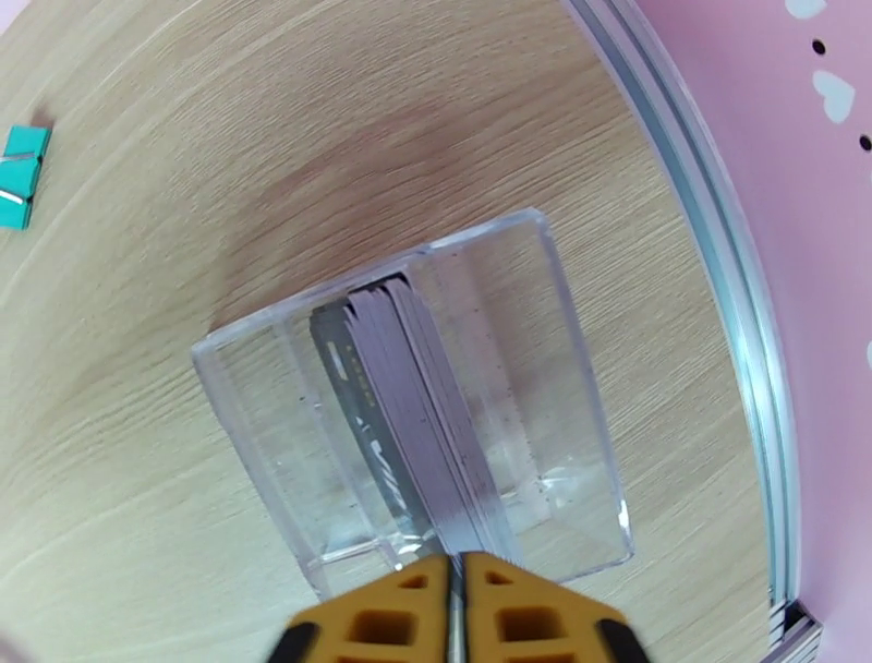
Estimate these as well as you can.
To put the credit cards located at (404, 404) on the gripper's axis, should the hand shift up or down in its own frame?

up

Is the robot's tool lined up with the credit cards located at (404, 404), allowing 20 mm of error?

no

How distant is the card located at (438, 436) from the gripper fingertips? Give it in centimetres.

3.0 cm

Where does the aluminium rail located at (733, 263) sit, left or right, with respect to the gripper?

right

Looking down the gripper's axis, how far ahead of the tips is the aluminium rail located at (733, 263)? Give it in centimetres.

15.7 cm

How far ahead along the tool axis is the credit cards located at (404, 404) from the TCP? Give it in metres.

0.022 m

